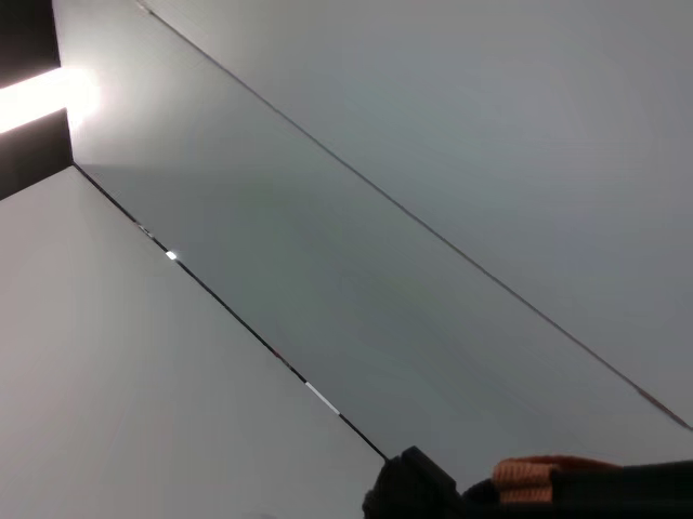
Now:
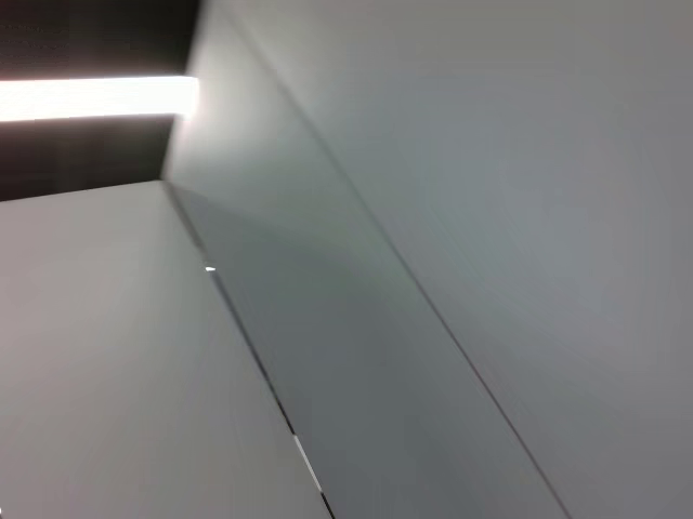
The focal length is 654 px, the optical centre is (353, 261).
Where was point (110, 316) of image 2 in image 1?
[67, 322]
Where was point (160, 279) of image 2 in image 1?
[107, 267]
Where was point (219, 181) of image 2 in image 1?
[125, 144]
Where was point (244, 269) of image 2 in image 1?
[187, 227]
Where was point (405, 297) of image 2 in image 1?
[350, 191]
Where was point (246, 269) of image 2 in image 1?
[189, 226]
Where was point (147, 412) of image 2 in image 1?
[141, 404]
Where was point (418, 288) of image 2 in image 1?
[359, 175]
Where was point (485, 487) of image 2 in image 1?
[498, 354]
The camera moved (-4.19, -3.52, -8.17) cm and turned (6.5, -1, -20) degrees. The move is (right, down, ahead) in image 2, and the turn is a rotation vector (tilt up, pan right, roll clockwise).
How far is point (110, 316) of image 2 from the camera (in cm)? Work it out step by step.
Match in image 1: (67, 322)
Lens distortion: small
Without the rotation = (67, 322) rotated by (-6.5, 1, 20) degrees = (62, 295)
Parallax in x = 62 − 110 = -48 px
Pixels from centre = 62 − 353 = -291 px
Depth = (focal length × move right − pixels from centre × move ahead) ÷ parallax = (654 × (-4.19) − (-291) × (-8.17)) ÷ (-48) = (-2740.26 − 2377.47) ÷ (-48) = -5117.73 ÷ (-48) = 106.6 cm
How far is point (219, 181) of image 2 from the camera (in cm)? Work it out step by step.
Match in image 1: (125, 144)
Lens distortion: small
Without the rotation = (125, 144) rotated by (-6.5, 1, 20) degrees = (182, 152)
Parallax in x = 182 − 219 = -37 px
Pixels from centre = 182 − 353 = -171 px
Depth = (focal length × move right − pixels from centre × move ahead) ÷ parallax = (654 × (-4.19) − (-171) × (-8.17)) ÷ (-37) = (-2740.26 − 1397.07) ÷ (-37) = -4137.33 ÷ (-37) = 111.8 cm
